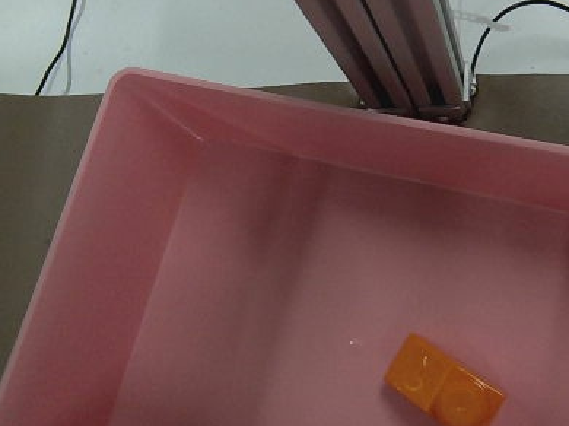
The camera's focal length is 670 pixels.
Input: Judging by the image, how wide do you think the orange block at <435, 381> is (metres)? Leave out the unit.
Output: 0.031
